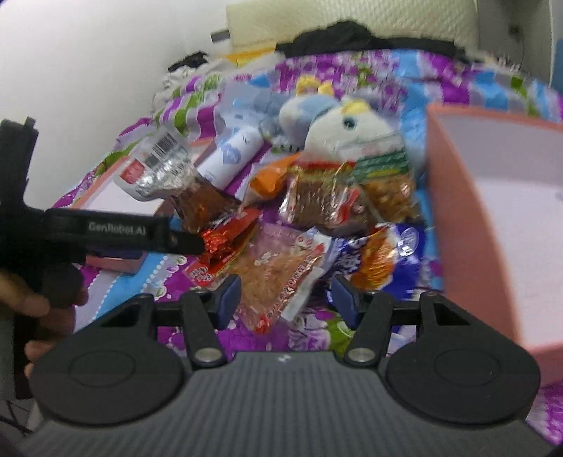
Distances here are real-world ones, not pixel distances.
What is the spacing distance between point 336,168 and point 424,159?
5.31 inches

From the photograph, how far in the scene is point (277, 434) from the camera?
0.033m

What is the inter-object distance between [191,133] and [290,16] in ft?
4.588

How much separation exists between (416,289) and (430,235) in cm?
8.3

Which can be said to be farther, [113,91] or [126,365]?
[113,91]

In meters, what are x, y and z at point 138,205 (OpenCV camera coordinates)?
(-0.284, -0.024, 0.449)

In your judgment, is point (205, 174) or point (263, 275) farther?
point (205, 174)

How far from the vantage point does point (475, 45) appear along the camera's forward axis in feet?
3.747

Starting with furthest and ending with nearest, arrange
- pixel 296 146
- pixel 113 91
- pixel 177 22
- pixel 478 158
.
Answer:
pixel 177 22 > pixel 113 91 > pixel 296 146 > pixel 478 158

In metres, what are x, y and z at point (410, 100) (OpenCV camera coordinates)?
(0.281, -0.264, 0.500)

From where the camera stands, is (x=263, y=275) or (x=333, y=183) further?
(x=333, y=183)

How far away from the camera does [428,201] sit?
0.319 m

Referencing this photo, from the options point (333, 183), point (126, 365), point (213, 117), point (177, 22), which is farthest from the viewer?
point (177, 22)

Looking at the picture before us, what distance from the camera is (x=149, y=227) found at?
15.8 cm

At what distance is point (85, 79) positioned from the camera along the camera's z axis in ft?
3.160

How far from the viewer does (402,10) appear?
1.190m

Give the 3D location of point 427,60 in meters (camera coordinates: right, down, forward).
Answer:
(0.354, -0.392, 0.496)

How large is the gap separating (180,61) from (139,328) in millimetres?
2180

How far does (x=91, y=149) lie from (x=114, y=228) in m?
1.411

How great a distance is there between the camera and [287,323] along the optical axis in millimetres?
201

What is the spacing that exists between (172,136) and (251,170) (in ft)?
0.551

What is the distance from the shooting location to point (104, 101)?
113.3 cm

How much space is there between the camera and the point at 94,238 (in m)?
0.131
